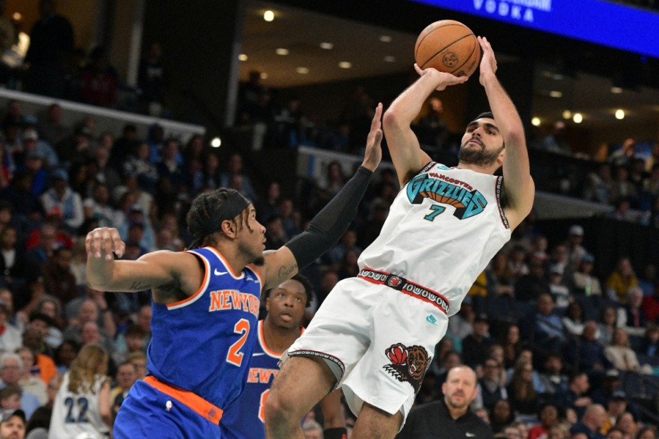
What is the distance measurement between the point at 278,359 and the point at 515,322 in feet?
30.2

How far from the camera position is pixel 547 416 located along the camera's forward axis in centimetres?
1253

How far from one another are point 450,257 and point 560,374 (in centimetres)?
1048

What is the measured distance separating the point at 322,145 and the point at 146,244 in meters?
6.47

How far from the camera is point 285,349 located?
21.2 ft

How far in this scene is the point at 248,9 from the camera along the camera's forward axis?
19.8 m

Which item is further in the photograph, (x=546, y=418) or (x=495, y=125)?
(x=546, y=418)

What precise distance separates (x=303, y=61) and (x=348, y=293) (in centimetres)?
1906

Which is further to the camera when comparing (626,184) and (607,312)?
(626,184)

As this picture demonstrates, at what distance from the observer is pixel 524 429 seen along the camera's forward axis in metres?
10.9

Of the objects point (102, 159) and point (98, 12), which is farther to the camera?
point (98, 12)

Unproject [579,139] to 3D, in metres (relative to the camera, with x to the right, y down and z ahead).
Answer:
(6.46, -2.08, 26.83)

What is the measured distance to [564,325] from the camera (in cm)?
1573

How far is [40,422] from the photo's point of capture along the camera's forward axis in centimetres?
883

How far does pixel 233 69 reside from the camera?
1908cm

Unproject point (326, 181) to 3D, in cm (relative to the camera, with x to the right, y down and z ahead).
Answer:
(-5, -61, 1681)

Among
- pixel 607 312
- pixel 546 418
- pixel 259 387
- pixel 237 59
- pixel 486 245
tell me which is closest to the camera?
pixel 486 245

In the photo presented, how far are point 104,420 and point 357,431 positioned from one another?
4740 mm

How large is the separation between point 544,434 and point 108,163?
6679 millimetres

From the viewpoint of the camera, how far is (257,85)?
774 inches

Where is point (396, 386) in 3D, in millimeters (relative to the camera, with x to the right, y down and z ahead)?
(317, 791, 4910)

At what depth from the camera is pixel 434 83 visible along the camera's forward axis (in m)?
5.43

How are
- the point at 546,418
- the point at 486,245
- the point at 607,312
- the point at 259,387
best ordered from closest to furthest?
the point at 486,245 < the point at 259,387 < the point at 546,418 < the point at 607,312
